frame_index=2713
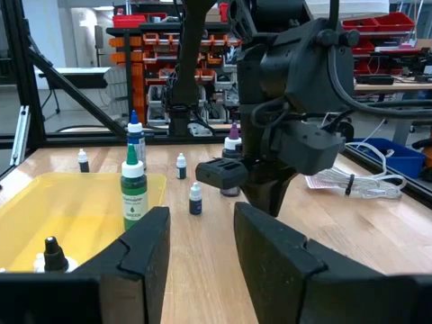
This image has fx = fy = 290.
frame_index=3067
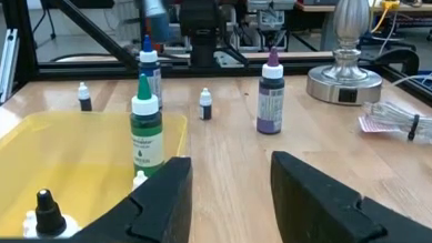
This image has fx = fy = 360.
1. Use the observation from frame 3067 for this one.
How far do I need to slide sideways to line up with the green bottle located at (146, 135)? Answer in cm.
left by 6.4
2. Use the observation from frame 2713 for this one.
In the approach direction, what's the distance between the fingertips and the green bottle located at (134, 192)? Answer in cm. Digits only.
23.5
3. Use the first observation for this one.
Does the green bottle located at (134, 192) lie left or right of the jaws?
left
